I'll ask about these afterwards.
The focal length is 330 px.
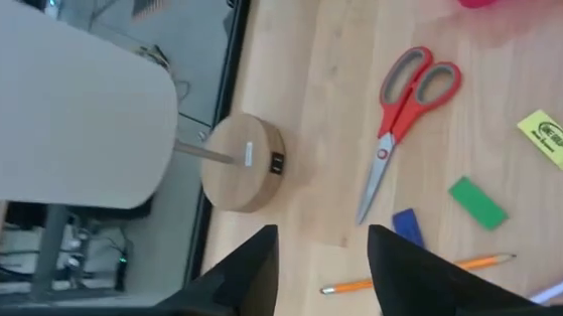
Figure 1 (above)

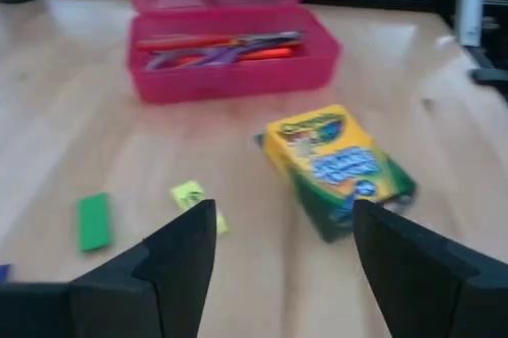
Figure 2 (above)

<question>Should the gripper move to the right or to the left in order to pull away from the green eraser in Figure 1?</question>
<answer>left</answer>
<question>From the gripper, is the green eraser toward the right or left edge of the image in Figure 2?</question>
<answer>left</answer>
